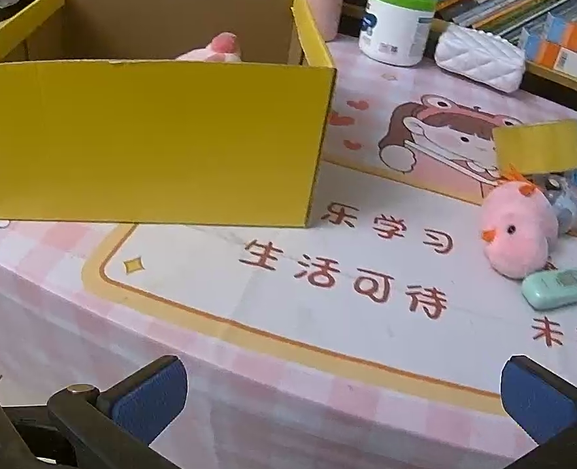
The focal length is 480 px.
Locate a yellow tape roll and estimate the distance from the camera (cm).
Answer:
[539, 146], 37.3 cm

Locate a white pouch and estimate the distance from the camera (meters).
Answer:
(480, 57), 0.581 meters

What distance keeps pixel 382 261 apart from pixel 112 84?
20.3 cm

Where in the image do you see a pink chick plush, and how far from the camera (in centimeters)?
(519, 231), 30.3 centimeters

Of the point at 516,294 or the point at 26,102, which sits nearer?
the point at 26,102

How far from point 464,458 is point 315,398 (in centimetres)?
8.5

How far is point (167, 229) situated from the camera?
1.052ft

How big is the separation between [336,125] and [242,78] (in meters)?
0.214

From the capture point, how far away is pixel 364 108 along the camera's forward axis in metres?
0.497

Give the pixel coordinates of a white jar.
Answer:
[397,25]

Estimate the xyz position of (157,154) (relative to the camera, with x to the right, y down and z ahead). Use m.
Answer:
(-0.079, -0.048, 0.286)

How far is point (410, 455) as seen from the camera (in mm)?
234

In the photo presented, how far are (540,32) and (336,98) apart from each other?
0.400m

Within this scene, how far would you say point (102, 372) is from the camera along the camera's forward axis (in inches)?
11.47

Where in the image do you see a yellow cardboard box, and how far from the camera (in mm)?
(142,142), 279 mm

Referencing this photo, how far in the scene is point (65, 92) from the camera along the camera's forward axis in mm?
251

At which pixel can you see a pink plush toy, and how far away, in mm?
(215,47), 377 mm

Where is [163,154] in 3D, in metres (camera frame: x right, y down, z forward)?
(-0.076, -0.048, 0.286)

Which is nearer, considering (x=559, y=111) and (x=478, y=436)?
(x=478, y=436)

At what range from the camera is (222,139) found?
0.284 metres

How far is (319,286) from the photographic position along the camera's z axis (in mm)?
298

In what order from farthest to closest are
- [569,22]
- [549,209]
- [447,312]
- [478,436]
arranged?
[569,22]
[549,209]
[447,312]
[478,436]

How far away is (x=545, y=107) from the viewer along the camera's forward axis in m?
0.602
